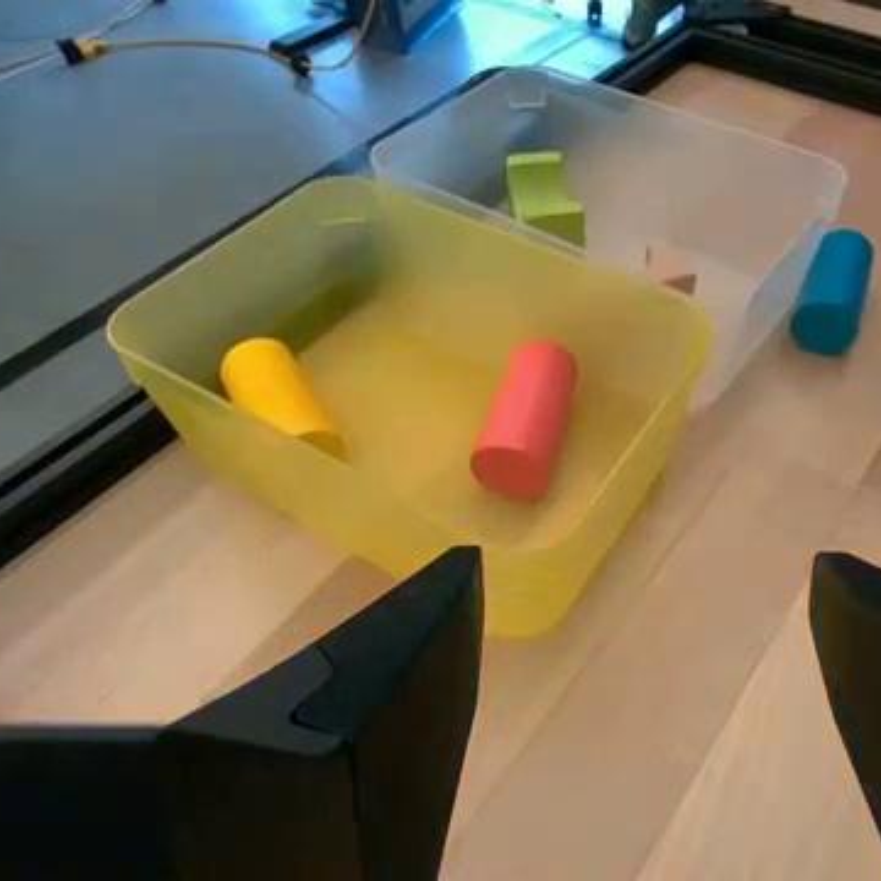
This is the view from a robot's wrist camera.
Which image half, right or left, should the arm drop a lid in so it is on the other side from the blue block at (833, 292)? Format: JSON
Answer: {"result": "left"}
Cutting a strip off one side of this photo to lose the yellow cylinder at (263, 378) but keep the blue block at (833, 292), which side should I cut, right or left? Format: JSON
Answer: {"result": "left"}
